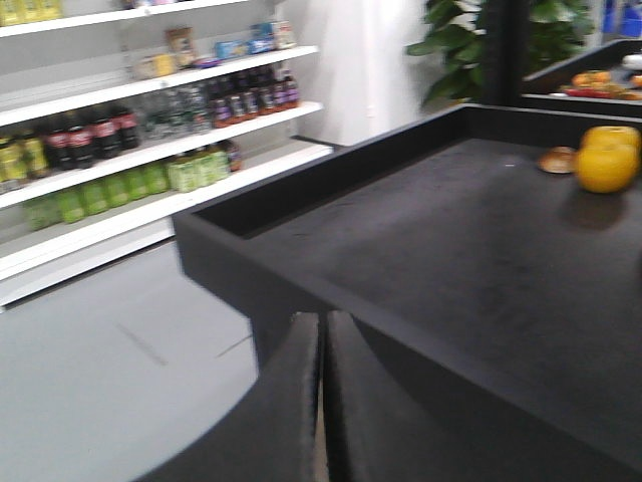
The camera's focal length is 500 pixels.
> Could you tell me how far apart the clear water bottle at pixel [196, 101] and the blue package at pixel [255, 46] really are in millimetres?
511 millimeters.
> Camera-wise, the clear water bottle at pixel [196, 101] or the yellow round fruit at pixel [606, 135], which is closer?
The yellow round fruit.
